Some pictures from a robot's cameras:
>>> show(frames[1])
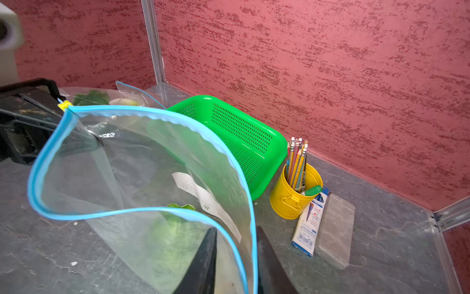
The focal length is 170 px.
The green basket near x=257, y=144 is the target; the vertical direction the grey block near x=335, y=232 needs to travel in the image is up.
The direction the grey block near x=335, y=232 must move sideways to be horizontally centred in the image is left.
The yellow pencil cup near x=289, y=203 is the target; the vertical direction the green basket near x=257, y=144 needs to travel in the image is down.
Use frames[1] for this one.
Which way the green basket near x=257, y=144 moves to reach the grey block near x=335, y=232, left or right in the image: right.
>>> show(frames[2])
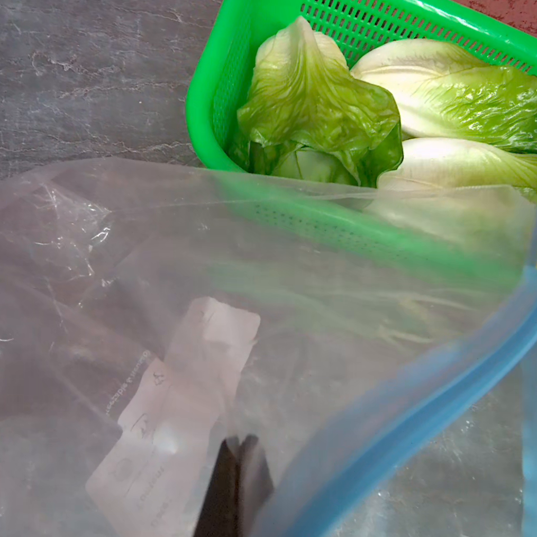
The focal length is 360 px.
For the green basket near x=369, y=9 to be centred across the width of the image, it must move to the left.
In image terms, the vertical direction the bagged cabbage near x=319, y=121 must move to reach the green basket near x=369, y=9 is up.
